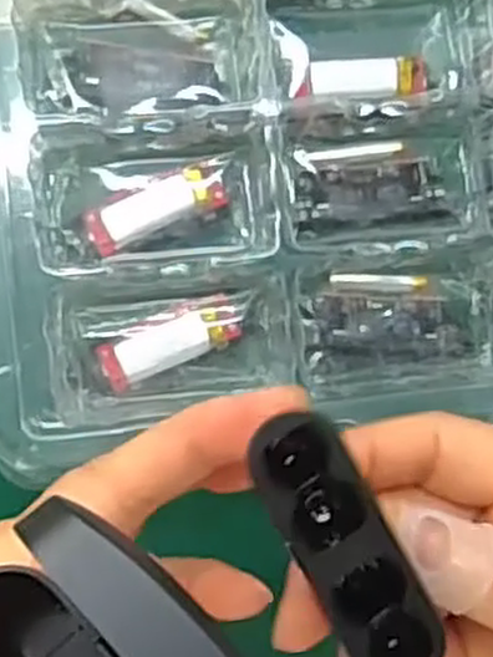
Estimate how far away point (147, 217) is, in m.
0.29
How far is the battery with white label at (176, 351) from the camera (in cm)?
29.4
